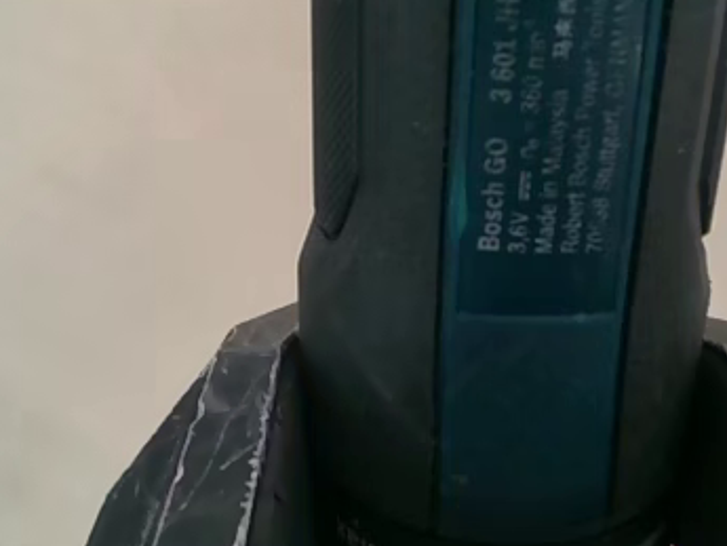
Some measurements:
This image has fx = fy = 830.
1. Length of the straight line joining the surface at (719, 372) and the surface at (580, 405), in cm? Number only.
1.6
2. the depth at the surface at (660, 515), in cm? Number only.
7.6
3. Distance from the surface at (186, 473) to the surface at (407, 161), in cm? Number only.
2.9
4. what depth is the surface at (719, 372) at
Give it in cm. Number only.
7.3
